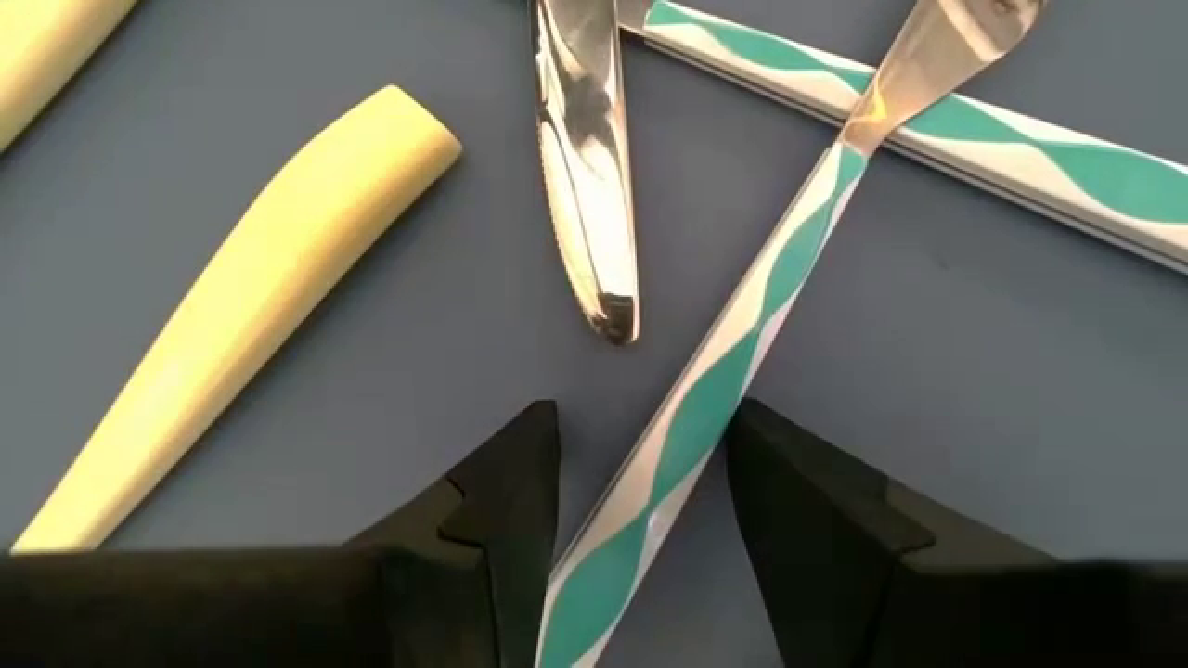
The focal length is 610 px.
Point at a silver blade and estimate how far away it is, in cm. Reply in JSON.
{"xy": [583, 232], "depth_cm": 9.9}
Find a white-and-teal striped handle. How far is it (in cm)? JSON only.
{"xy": [1096, 184], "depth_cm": 9.6}
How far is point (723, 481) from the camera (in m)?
0.104
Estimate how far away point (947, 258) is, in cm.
10.2
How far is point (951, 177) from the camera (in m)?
0.102
